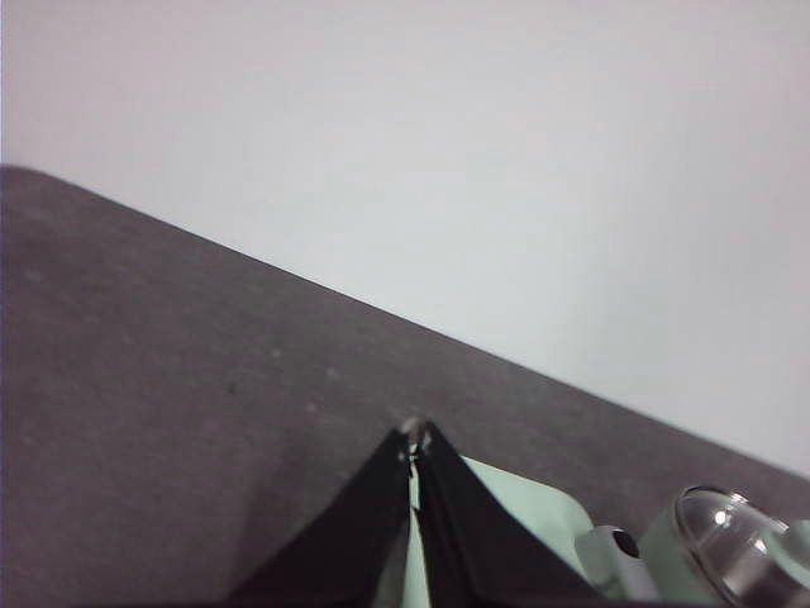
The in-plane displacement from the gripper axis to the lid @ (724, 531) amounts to 24.8 centimetres right and 26.2 centimetres down.
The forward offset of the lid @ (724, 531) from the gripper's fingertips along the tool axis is 26.6 centimetres.
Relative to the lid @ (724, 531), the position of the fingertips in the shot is higher.
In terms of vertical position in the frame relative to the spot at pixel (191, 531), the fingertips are further up.
